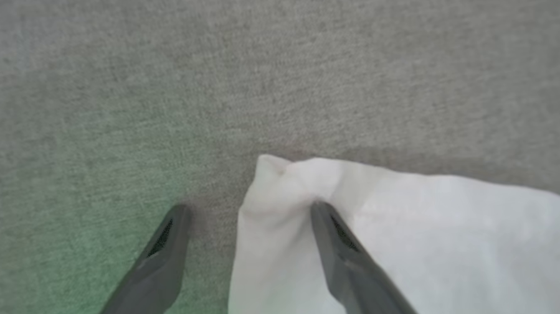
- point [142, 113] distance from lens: 0.090 m
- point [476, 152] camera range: 0.108 m
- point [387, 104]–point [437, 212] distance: 0.039 m
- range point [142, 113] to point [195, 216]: 0.036 m
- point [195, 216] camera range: 0.093 m
